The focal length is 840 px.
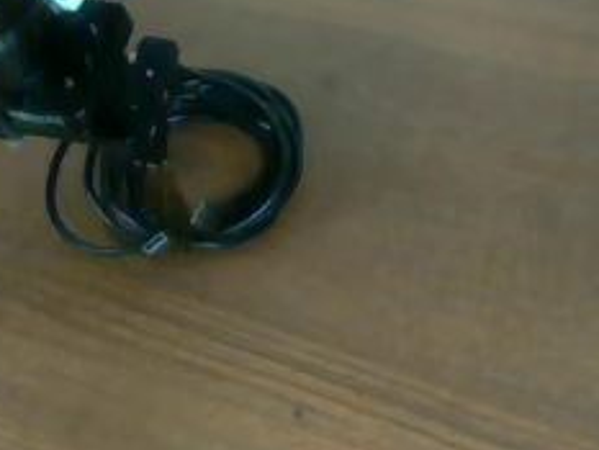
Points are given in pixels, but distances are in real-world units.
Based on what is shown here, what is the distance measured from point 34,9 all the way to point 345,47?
0.871 feet

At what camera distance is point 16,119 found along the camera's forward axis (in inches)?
16.10

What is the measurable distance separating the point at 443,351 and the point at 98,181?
0.226m

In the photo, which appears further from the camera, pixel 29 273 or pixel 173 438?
pixel 29 273

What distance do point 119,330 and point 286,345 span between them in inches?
3.76

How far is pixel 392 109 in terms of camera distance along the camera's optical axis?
0.554 metres

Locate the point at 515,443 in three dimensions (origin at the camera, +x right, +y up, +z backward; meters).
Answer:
(0.112, -0.113, -0.430)

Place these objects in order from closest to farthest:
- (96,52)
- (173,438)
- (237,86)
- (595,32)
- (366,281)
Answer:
(96,52), (173,438), (366,281), (237,86), (595,32)

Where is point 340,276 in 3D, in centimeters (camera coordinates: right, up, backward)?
(2.5, -3.0, -49.1)

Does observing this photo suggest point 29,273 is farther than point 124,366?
Yes

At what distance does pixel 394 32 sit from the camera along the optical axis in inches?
23.26

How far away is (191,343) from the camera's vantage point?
1.560 feet

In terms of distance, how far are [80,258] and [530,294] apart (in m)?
0.266

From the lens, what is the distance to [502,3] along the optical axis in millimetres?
599

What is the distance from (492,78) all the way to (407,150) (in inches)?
3.39

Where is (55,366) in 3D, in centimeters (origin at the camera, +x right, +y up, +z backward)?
(-13.3, -7.7, -47.5)

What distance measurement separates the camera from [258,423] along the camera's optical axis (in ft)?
1.473

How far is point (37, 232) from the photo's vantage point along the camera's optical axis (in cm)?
52.3

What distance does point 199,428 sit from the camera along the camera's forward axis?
45.0 centimetres

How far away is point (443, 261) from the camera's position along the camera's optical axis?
49.0cm

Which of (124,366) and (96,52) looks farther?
(124,366)

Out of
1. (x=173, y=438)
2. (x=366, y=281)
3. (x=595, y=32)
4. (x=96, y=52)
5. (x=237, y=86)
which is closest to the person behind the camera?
(x=96, y=52)

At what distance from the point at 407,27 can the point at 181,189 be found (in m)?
0.203
